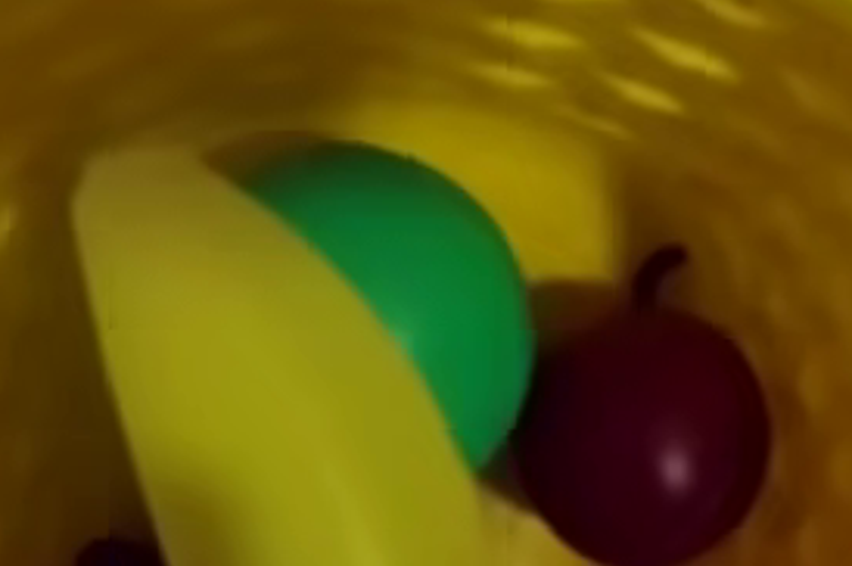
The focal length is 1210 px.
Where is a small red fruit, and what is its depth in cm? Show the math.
Location: (645, 433)
Edges: (547, 520), (739, 352)
Size in the image = √((739 − 547)² + (520 − 352)²) = 255 px
True size ≈ 4.8 cm
Distance from the camera = focal length × true size / size in the image = 1210 × 4.8 / 255 = 22.8 cm
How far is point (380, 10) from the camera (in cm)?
18.9
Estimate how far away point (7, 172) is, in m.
0.191
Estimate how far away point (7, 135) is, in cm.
18.6
